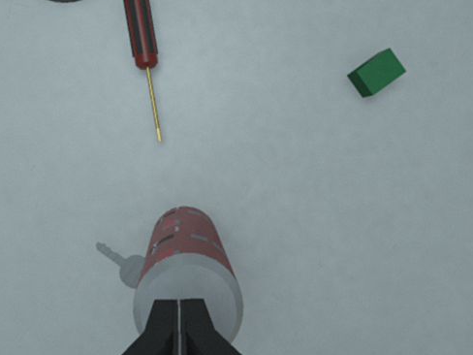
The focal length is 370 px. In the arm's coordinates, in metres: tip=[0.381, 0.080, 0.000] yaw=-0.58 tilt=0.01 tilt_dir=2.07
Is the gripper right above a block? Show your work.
Block: pixel (376, 73)
Going straight down, the gripper lands at: (179, 287)
Offset right in the image ≈ 0.155 m
Offset up in the image ≈ 0.119 m
Image right, in the arm's axes = (cos(yaw), sin(yaw)) = (cos(-0.58), sin(-0.58)) = (0.836, -0.548)
Image up, in the arm's axes = (-sin(yaw), cos(yaw)) = (0.548, 0.836)
Move = offset right × image right + offset up × image up = 0.155 × (0.836, -0.548) + 0.119 × (0.548, 0.836) = (0.195, 0.015) m
Target = tip + move = (0.381, 0.080) + (0.195, 0.015) = (0.576, 0.095) m
Length of the move = √(0.195² + 0.015²) = 0.196 m
Lined up (within 0.02 m)? 0.196 ≥ 0.02, so no
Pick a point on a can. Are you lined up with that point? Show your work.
Can: pixel (189, 272)
Going straight down, the gripper lands at: (179, 287)
Offset right in the image ≈ 0.005 m
Offset up in the image ≈ 0.007 m
Image right, in the arm's axes = (cos(yaw), sin(yaw)) = (cos(-0.58), sin(-0.58)) = (0.836, -0.548)
Image up, in the arm's axes = (-sin(yaw), cos(yaw)) = (0.548, 0.836)
Move = offset right × image right + offset up × image up = 0.005 × (0.836, -0.548) + 0.007 × (0.548, 0.836) = (0.008, 0.003) m
Target = tip + move = (0.381, 0.080) + (0.008, 0.003) = (0.389, 0.083) m
Length of the move = √(0.008² + 0.003²) = 0.009 m
Lined up (within 0.02 m)? 0.009 < 0.02, so yes
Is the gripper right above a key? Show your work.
Key: pixel (125, 265)
Going straight down, the gripper lands at: (179, 287)
Offset right in the image ≈ -0.044 m
Offset up in the image ≈ -0.033 m (as if seen from straight overhead; perspective puts the point's pixel above the landing spot)
Image right, in the arm's axes = (cos(yaw), sin(yaw)) = (cos(-0.58), sin(-0.58)) = (0.836, -0.548)
Image up, in the arm's axes = (-sin(yaw), cos(yaw)) = (0.548, 0.836)
Move = offset right × image right + offset up × image up = -0.044 × (0.836, -0.548) + (-0.033) × (0.548, 0.836) = (-0.055, -0.003) m
Target = tip + move = (0.381, 0.080) + (-0.055, -0.003) = (0.326, 0.077) m
Length of the move = √((-0.055)² + (-0.003)²) = 0.055 m
Lined up (within 0.02 m)? 0.055 ≥ 0.02, so no
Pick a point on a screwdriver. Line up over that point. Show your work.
Screwdriver: pixel (141, 27)
Going straight down, the gripper lands at: (179, 287)
Offset right in the image ≈ -0.028 m
Offset up in the image ≈ 0.155 m
Image right, in the arm's axes = (cos(yaw), sin(yaw)) = (cos(-0.58), sin(-0.58)) = (0.836, -0.548)
Image up, in the arm's axes = (-sin(yaw), cos(yaw)) = (0.548, 0.836)
Move = offset right × image right + offset up × image up = -0.028 × (0.836, -0.548) + 0.155 × (0.548, 0.836) = (0.062, 0.145) m
Target = tip + move = (0.381, 0.080) + (0.062, 0.145) = (0.443, 0.225) m
Length of the move = √(0.062² + 0.145²) = 0.158 m
Lined up before moving (within 0.02 m)? 0.158 ≥ 0.02, so no
